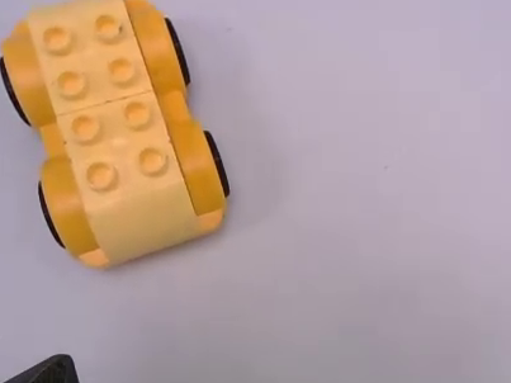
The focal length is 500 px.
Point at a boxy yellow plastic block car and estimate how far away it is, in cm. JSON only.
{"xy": [133, 183], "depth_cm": 15.8}
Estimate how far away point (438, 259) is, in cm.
21.2
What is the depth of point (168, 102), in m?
0.178
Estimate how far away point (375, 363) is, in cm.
19.8
